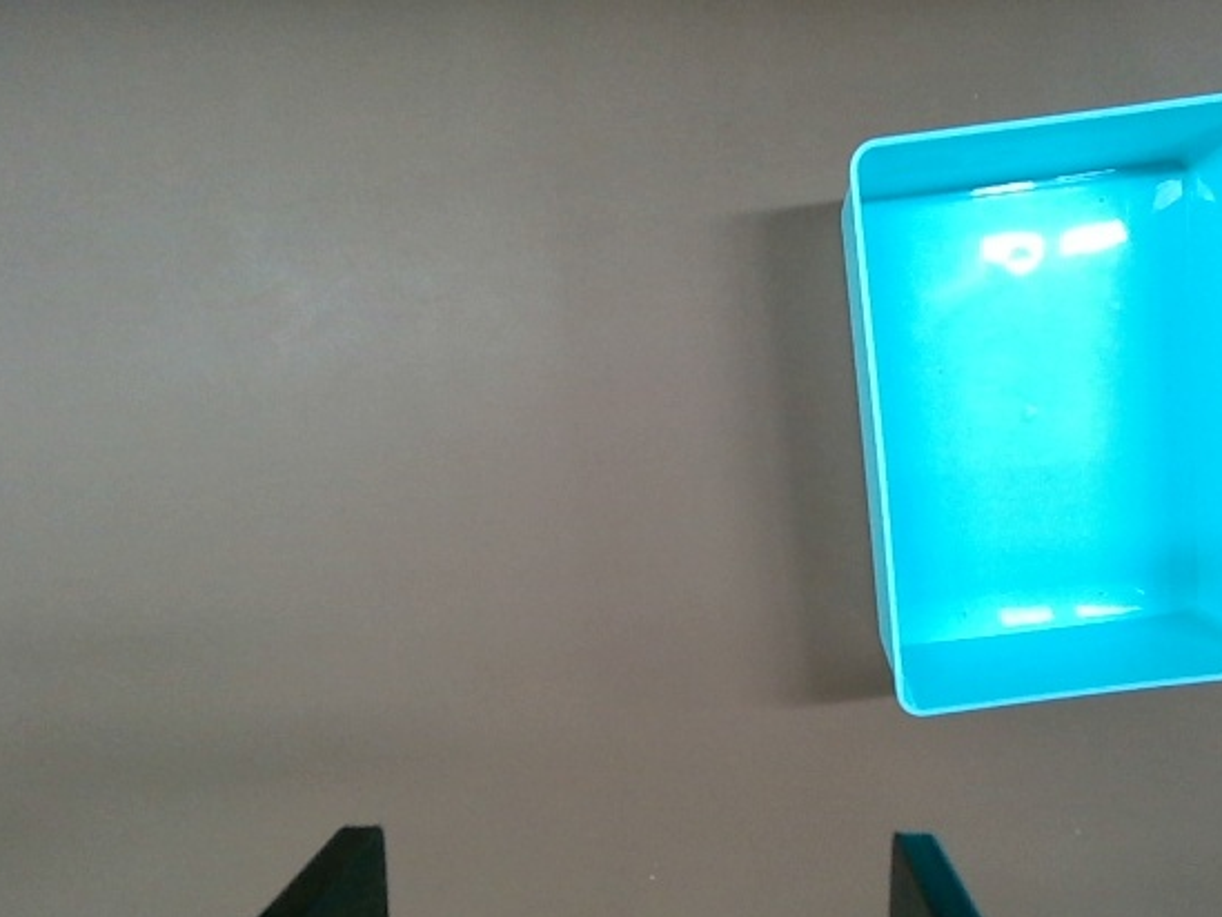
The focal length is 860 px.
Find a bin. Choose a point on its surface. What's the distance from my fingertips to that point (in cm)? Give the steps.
Where the fingertips would meet: pixel (647, 851), depth: about 16.4 cm
Bin: pixel (1082, 401), depth: about 57.4 cm
Ahead = object depth - fingertip depth = 57.4 - 16.4 = 41.0 cm
Right of the fingertips: about 26.4 cm
Down from the fingertips: about -15.1 cm
Distance = sqrt(ahead^2 + right^2 + down^2) = sqrt(41.0^2 + 26.4^2 + (-15.1)^2) = 51.0 cm
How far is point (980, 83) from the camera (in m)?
0.541
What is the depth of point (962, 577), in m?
0.594
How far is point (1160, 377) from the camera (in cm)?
57.0
